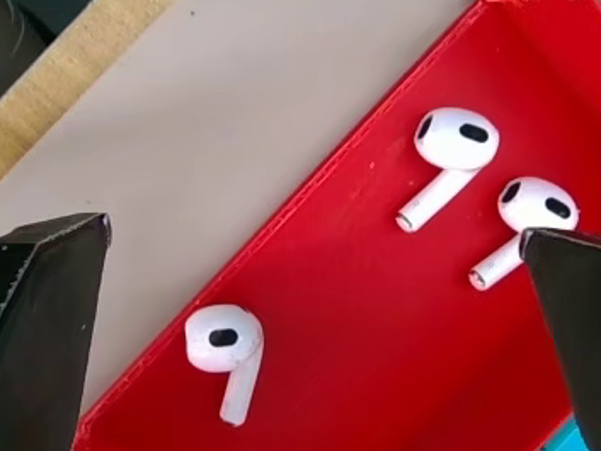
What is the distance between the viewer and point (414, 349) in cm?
18.3

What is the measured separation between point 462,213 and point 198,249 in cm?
6.9

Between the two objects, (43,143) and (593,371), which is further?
(43,143)

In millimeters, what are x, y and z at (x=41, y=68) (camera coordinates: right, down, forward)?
(-59, -36, 151)

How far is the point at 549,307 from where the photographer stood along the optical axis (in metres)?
0.100

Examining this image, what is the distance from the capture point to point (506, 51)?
17.0cm

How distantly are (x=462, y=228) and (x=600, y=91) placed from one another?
47mm

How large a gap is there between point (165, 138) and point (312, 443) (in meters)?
0.089

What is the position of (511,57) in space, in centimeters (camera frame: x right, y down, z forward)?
(5.3, -4.3, 17.1)

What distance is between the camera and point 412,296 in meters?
0.179

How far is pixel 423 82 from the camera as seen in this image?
168 mm

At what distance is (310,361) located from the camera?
0.579 ft

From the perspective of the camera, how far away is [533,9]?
155 millimetres

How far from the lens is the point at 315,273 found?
6.76 inches

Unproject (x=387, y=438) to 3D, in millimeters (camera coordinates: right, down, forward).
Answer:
(23, 58, 186)

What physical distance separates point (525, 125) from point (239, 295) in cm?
8.5

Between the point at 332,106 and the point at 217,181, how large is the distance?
0.111 feet

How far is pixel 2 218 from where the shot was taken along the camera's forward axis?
0.154m

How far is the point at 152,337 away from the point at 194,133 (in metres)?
0.052

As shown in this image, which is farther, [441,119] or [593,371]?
[441,119]
